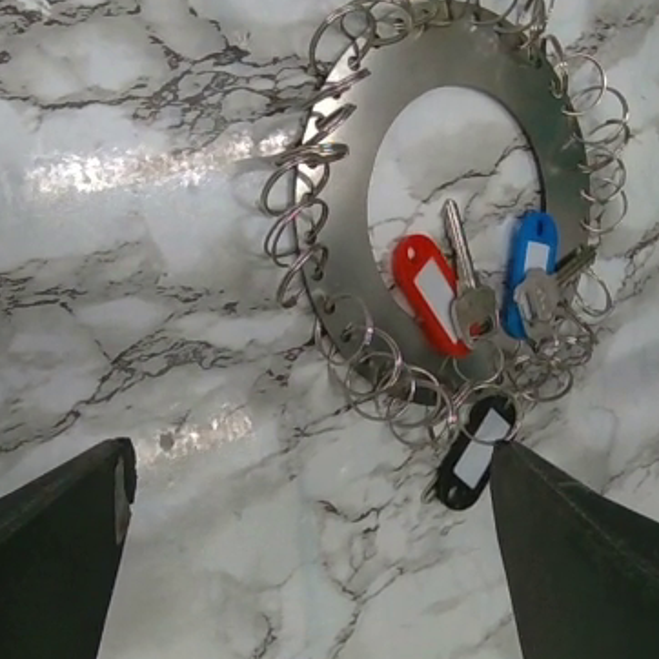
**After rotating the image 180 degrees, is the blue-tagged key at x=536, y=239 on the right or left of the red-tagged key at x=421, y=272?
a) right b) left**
b

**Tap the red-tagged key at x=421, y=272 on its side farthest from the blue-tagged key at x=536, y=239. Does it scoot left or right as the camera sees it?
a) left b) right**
b

